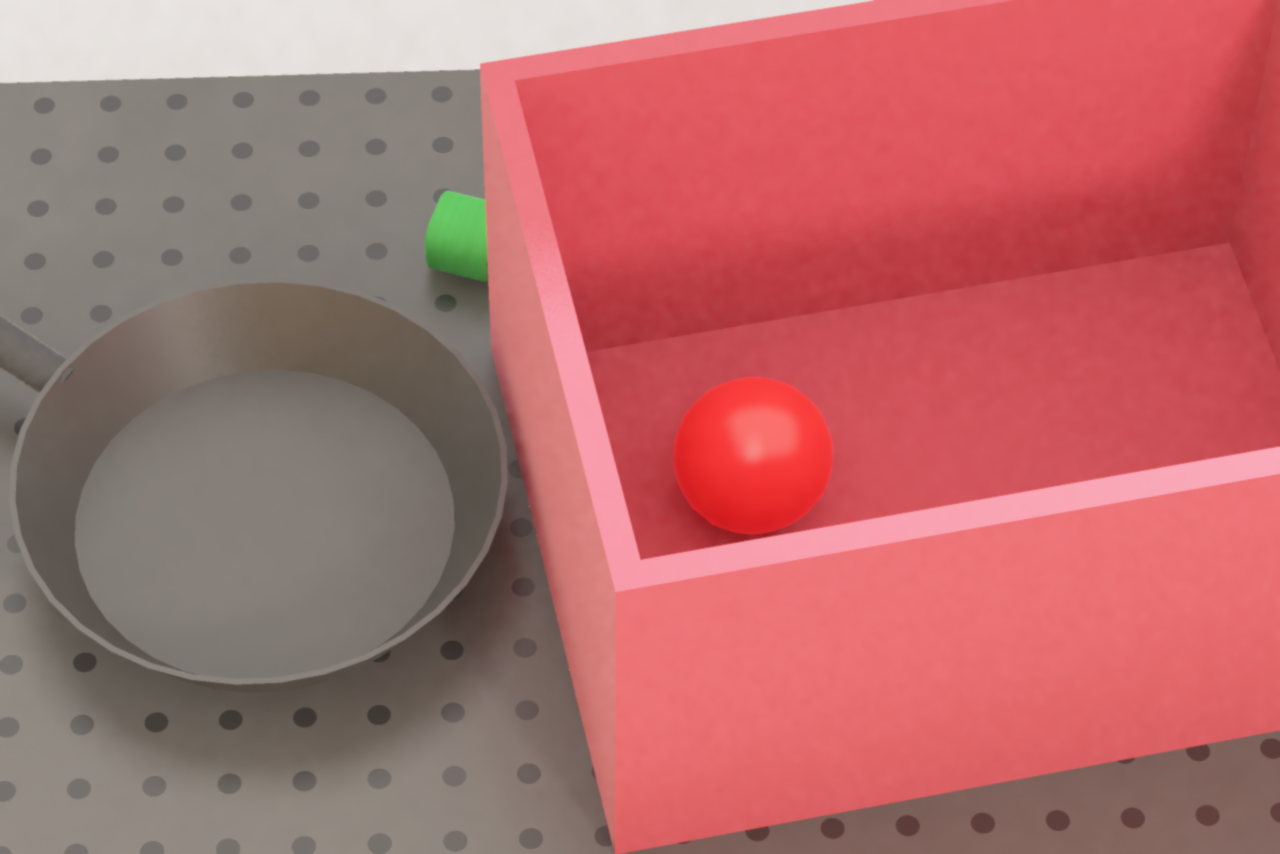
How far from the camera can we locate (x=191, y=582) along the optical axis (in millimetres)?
1931

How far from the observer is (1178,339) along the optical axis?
79.63 inches

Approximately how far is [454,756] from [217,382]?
25.0cm

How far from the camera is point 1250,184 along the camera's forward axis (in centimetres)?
200.6

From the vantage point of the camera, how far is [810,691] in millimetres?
1769

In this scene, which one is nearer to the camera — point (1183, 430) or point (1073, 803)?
point (1073, 803)

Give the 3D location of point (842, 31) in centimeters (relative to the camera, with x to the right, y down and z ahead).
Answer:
(9.4, -18.5, 185.8)

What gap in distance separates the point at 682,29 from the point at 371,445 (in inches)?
17.67

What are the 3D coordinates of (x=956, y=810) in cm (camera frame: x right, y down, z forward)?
(14.8, 17.9, 186.3)

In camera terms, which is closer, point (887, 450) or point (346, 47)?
point (887, 450)

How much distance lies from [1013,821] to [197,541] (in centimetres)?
42.0

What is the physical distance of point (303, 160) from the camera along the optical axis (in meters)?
2.092

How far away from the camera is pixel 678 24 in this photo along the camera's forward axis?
2319mm

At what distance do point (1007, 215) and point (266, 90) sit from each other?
0.409 m

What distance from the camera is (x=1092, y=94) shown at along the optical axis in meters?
1.936

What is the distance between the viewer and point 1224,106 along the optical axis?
6.452 ft

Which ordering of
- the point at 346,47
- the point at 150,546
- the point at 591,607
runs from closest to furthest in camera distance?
the point at 591,607
the point at 150,546
the point at 346,47
